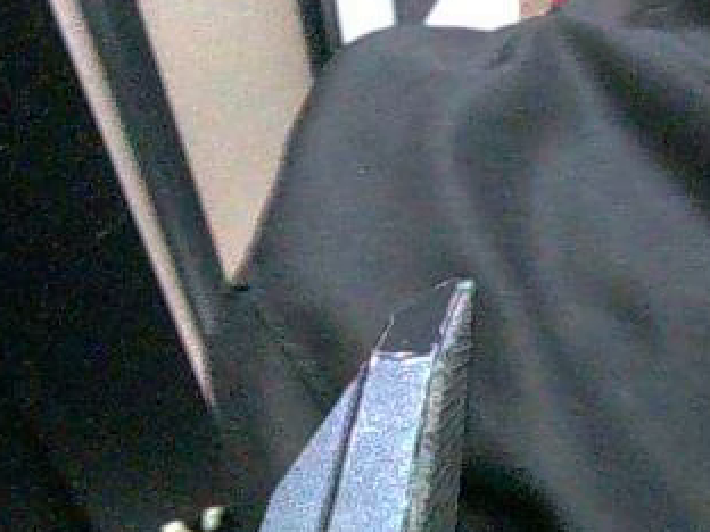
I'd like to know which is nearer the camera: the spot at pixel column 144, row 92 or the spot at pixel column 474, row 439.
The spot at pixel column 474, row 439
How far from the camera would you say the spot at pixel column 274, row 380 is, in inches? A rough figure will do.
Approx. 5 in
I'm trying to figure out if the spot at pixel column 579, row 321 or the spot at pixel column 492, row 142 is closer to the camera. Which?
The spot at pixel column 579, row 321
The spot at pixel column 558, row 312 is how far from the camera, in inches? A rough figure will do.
Approx. 5 in
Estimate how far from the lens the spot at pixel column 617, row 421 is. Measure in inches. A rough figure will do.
Approx. 4 in
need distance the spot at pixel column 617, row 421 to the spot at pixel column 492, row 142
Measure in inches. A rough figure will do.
Approx. 2 in
